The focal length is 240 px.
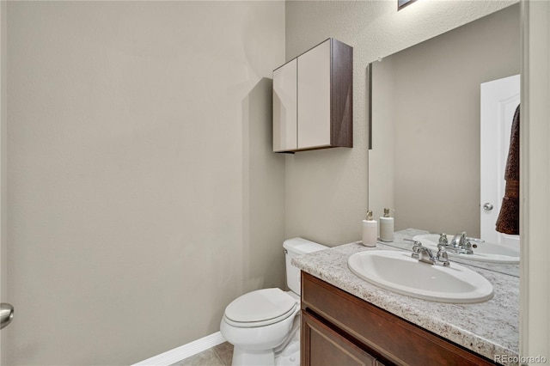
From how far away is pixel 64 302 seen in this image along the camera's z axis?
127 centimetres

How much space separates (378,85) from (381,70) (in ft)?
0.27

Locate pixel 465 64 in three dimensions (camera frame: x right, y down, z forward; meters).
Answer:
(0.85, -0.53, 1.06)

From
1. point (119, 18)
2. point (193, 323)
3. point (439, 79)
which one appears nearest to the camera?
point (439, 79)

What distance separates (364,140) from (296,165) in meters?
0.64

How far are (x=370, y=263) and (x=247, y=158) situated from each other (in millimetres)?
1151

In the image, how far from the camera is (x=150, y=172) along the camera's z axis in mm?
1487

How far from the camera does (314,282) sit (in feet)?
3.36

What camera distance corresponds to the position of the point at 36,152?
120 cm

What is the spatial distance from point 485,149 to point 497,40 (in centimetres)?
44

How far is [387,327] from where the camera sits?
2.46 ft

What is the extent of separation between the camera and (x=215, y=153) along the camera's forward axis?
1.71m

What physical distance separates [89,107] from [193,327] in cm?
152

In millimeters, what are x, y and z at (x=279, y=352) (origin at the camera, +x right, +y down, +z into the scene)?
(30, 1061, 1493)

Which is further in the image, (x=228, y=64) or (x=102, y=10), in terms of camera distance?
(x=228, y=64)

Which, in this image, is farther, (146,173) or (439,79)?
(146,173)

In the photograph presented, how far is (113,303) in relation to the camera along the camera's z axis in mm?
1388

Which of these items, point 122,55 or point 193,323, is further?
point 193,323

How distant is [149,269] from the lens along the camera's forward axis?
4.91 ft

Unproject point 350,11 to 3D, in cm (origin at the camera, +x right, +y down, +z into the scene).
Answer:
(48, -109, 151)

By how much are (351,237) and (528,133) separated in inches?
50.8

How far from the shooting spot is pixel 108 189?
137 cm

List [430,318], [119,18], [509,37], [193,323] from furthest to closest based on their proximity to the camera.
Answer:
[193,323] → [119,18] → [509,37] → [430,318]
